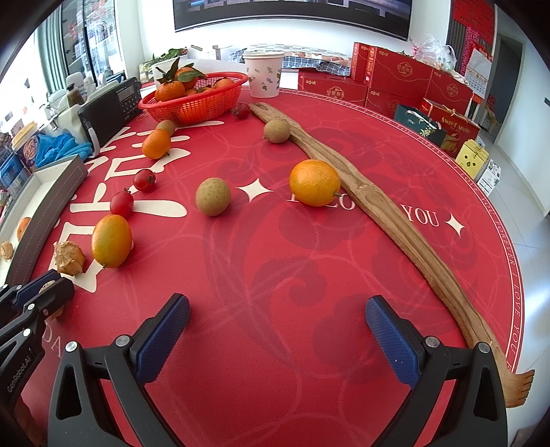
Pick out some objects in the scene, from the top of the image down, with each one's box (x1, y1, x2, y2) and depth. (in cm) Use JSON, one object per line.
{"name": "paper cup", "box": [243, 51, 285, 98], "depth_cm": 26.7}
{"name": "red gift box", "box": [298, 69, 367, 106], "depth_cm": 101.2}
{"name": "red plastic basket", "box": [138, 72, 248, 126], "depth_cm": 22.6}
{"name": "red gift box", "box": [365, 89, 419, 119], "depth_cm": 100.0}
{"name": "wooden back scratcher", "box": [249, 103, 535, 408], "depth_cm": 15.4}
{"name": "red cherry tomato", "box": [231, 103, 251, 119], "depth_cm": 24.3}
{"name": "red cherry tomato", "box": [133, 169, 156, 192], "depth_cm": 16.0}
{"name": "red cherry tomato", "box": [110, 189, 134, 217], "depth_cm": 14.1}

